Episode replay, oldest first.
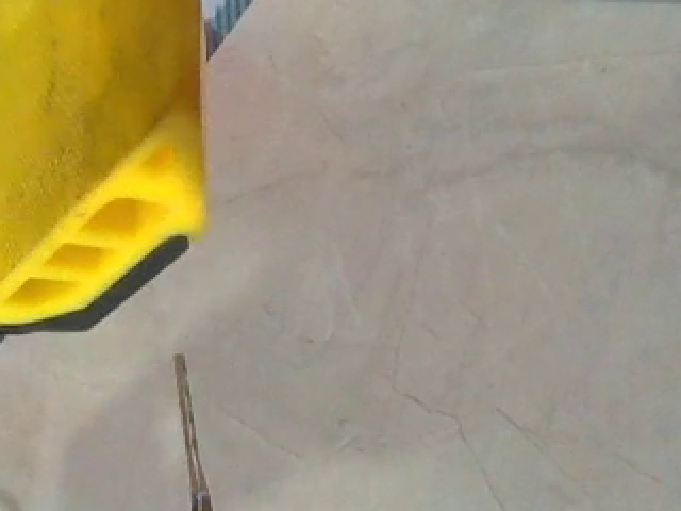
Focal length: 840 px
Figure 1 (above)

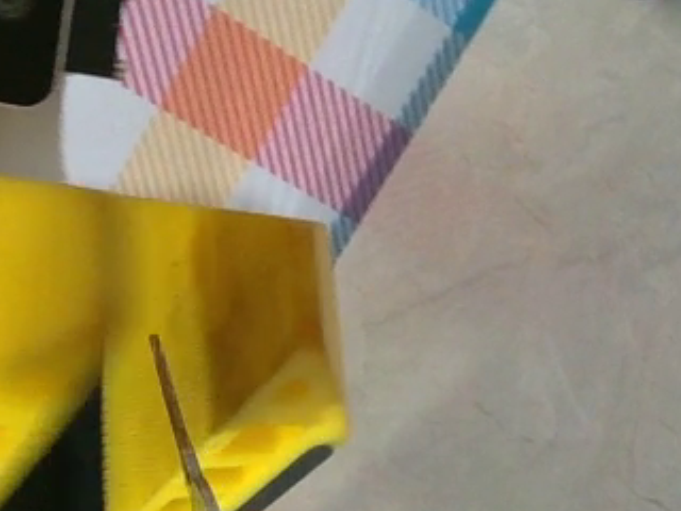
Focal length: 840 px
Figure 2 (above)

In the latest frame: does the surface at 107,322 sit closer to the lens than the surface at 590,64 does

yes

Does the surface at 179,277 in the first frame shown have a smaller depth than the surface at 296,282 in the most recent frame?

no

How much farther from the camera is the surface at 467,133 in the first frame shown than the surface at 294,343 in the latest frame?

30.3 centimeters

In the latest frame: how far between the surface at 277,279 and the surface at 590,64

43.0 centimeters

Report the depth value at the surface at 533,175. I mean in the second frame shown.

48.1 centimeters

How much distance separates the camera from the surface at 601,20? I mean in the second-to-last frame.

37.6 centimeters

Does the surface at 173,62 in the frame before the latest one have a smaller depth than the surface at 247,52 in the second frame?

yes

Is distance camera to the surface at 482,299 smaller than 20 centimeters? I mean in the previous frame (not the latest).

no

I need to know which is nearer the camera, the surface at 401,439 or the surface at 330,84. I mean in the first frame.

the surface at 401,439

